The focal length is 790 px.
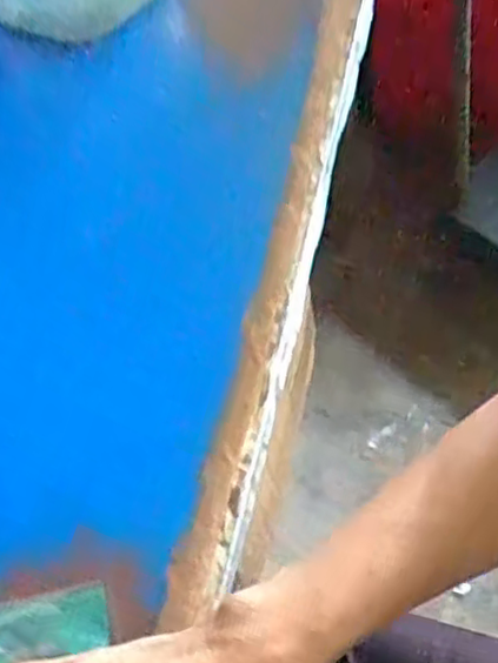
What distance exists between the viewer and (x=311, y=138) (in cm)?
72.3

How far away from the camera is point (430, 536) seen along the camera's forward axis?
1.163ft

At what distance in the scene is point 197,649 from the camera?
34.4cm

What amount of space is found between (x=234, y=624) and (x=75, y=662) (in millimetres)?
78

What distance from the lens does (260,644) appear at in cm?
33.2

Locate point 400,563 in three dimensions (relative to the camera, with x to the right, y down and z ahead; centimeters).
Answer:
(6.9, 10.6, 34.7)

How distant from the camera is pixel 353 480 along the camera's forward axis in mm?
1238

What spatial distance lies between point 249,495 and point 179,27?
1.691 feet

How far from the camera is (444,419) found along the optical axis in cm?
136.5

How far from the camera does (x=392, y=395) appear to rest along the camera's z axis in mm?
1396

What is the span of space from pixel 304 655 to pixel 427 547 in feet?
0.251

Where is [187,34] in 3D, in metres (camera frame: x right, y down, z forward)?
(-0.049, -0.266, 0.853)

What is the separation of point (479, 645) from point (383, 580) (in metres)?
0.318

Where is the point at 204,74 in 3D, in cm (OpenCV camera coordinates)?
(-3.6, -24.0, 87.7)

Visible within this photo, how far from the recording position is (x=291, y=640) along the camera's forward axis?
333 millimetres

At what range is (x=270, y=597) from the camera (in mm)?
345
